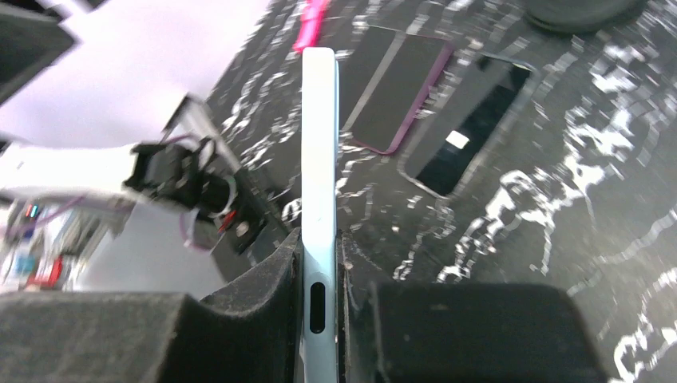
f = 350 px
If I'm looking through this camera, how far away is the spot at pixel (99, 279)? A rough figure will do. 75 cm.
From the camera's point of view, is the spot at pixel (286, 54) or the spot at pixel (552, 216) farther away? It's the spot at pixel (286, 54).
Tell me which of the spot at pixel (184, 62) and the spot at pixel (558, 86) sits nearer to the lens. Should be the spot at pixel (558, 86).
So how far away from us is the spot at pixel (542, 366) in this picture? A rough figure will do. Roughly 3 cm.
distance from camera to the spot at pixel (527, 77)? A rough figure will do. 32 cm.
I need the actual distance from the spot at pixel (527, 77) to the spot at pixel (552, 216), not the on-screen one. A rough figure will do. Estimated: 13 cm.
